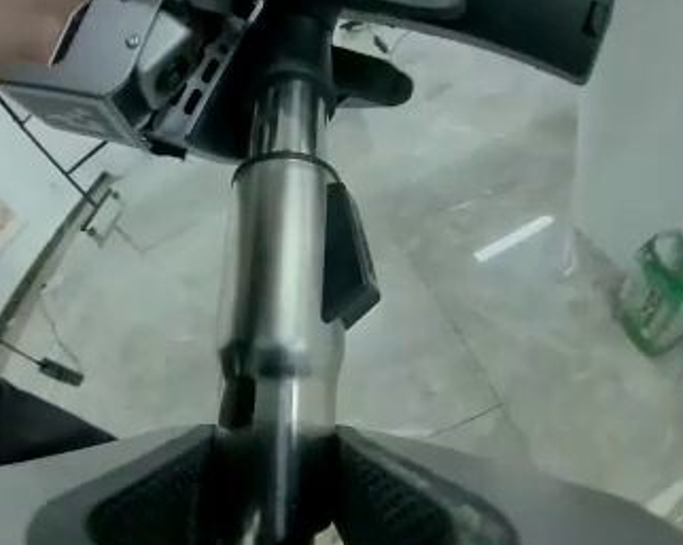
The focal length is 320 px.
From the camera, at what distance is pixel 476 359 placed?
48.4 centimetres

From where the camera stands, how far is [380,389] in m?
0.501

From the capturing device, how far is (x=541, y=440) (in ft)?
1.251

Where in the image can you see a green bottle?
[671, 280]

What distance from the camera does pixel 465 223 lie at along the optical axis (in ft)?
2.192

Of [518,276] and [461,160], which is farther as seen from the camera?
[461,160]

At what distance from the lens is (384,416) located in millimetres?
472

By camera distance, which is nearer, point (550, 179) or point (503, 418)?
point (503, 418)

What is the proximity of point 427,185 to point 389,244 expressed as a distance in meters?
0.213

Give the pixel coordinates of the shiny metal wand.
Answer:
[272,225]

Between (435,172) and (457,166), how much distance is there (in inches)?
2.22

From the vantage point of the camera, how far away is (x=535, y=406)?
0.412 m

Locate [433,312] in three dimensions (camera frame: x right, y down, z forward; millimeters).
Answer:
(161, 69, 561)

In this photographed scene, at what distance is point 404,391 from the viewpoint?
488 millimetres

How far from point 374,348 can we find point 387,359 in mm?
30

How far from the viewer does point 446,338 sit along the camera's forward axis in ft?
1.719

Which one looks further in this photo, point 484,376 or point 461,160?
point 461,160

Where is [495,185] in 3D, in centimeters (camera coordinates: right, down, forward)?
(35.4, -19.4, 71.2)

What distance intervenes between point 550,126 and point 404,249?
57.5cm
